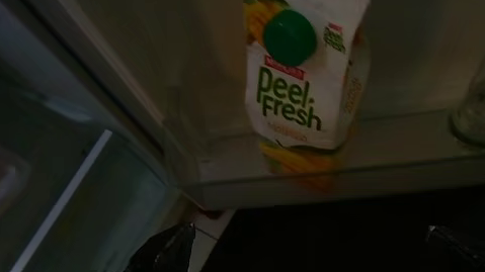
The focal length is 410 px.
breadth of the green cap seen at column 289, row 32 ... 0.025 m
